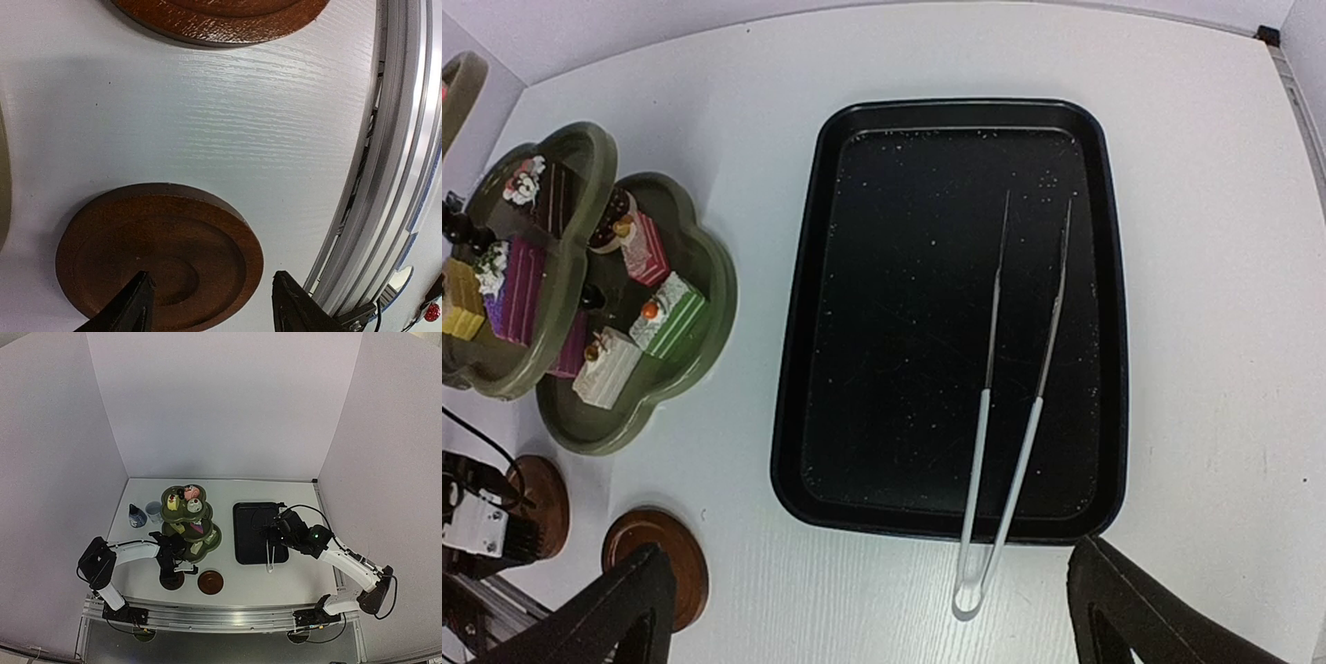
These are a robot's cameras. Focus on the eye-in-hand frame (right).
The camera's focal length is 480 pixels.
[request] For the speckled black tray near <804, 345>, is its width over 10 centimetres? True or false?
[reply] True.
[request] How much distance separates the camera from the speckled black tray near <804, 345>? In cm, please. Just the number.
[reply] 35.3
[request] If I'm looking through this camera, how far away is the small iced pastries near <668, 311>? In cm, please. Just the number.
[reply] 35.0
